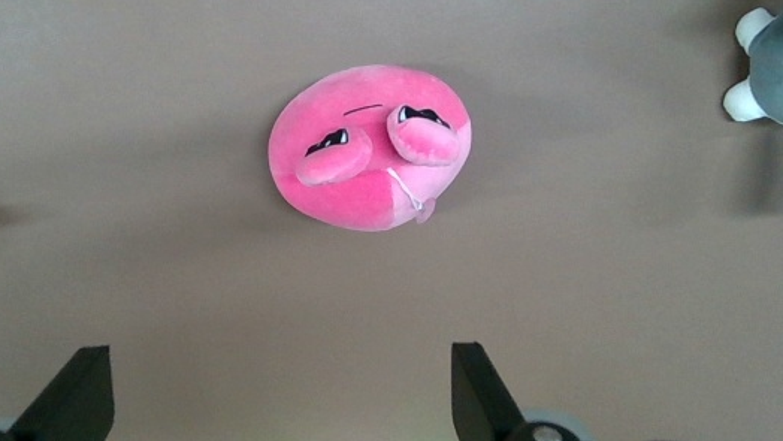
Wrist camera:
[INFO] forward reach from the jaw tips to the pink toy @ (371, 142) (cm): 29.3
[INFO] planar TCP move to the pink toy @ (371, 142) (cm): 5.3 right; 2.7 up
